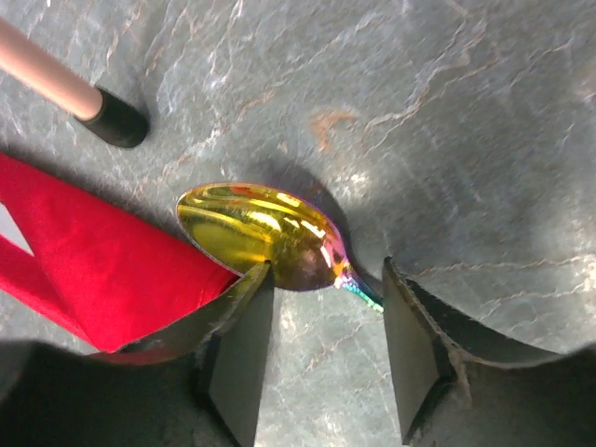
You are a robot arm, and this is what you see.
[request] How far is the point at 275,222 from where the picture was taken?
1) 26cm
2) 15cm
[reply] 2
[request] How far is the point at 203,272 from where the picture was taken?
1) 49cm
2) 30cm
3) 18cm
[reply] 3
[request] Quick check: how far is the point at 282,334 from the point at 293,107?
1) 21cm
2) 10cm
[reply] 2
